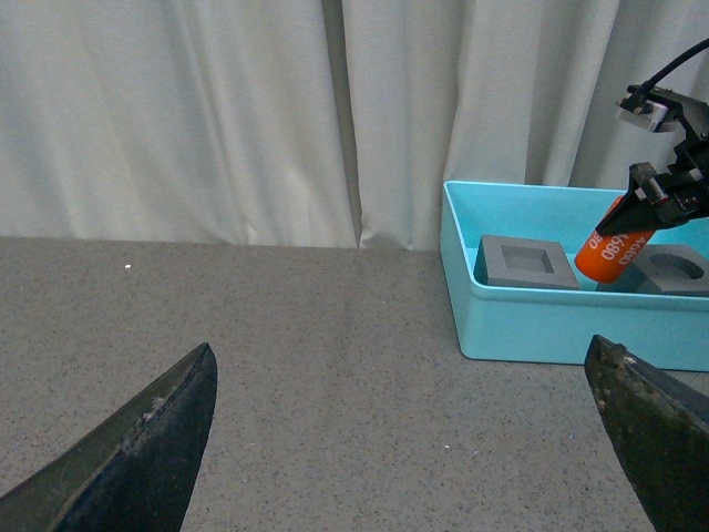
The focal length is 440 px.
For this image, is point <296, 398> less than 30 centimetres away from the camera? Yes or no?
No
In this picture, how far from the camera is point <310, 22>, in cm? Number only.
48.0
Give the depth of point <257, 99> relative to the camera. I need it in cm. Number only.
53.5
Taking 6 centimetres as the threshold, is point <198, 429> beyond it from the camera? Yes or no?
Yes
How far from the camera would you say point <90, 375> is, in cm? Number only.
43.5
